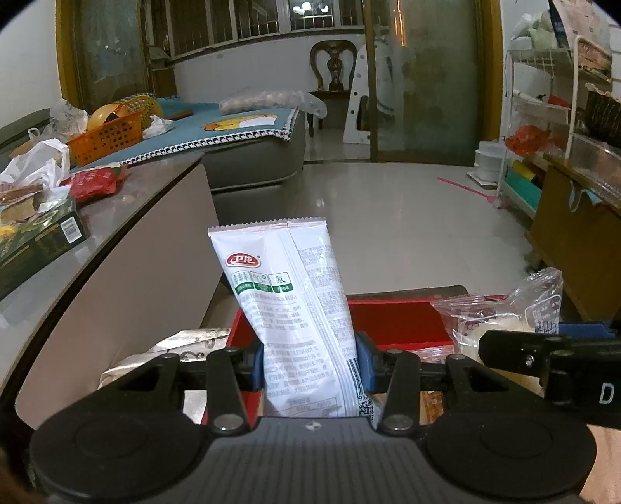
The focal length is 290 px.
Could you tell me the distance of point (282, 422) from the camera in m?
0.061

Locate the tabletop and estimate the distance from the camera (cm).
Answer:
(129, 201), 38.8 cm

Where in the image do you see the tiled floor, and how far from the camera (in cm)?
(388, 216), 108.3 cm

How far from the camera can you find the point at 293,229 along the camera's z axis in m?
0.157

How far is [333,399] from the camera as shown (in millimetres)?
113

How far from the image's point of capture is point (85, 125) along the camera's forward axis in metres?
0.703

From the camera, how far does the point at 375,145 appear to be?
1.573 m

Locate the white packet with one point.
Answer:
(287,294)

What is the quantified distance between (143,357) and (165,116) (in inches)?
55.03

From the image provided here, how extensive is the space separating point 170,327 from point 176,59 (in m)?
3.169

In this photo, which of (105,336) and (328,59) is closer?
(105,336)

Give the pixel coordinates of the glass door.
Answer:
(423, 77)

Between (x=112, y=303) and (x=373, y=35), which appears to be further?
(x=373, y=35)

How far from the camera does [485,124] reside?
1320 mm

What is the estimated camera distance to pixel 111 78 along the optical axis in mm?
1357

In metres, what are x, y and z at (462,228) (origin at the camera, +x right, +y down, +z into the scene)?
(0.566, -0.157, 0.984)

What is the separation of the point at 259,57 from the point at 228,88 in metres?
0.458

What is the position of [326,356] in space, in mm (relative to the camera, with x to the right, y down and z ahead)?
(6, 38, 121)

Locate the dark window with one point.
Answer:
(310, 16)

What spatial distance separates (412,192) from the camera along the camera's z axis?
1254 mm

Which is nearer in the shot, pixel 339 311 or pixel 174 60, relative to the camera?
pixel 339 311

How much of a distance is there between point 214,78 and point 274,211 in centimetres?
259.1
